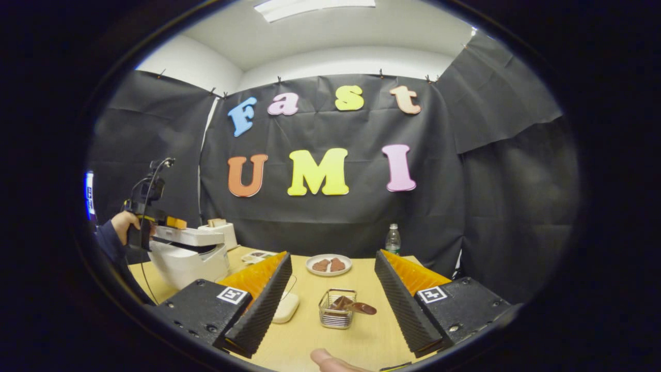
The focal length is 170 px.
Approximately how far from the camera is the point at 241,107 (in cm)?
102.8

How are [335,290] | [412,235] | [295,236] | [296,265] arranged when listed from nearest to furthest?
[335,290] < [296,265] < [412,235] < [295,236]

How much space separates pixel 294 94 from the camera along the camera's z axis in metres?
1.017

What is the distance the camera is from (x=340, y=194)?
932mm

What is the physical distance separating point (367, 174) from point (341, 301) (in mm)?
750

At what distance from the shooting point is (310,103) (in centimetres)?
100.2

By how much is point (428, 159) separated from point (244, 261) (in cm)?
117.8

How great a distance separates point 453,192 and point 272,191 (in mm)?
1101

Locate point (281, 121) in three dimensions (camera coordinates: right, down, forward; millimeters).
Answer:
(-342, -527, 1015)

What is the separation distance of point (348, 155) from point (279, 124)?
0.539 meters

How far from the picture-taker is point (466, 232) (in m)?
0.720

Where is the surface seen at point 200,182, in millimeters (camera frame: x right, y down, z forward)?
(-935, -51, 916)

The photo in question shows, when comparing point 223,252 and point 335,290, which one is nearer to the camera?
point 335,290

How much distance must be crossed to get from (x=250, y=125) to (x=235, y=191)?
0.542 meters

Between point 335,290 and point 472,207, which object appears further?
point 472,207

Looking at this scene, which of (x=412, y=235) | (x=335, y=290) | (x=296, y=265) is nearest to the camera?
(x=335, y=290)

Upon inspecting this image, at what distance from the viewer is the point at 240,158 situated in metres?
0.971

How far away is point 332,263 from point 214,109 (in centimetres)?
160.3

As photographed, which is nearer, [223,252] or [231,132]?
[223,252]

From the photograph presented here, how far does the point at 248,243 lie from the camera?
0.929 m

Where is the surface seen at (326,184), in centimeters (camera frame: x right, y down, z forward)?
(-2.8, -3.0, 95.1)

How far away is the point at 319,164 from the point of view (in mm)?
969

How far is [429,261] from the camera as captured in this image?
0.807 meters
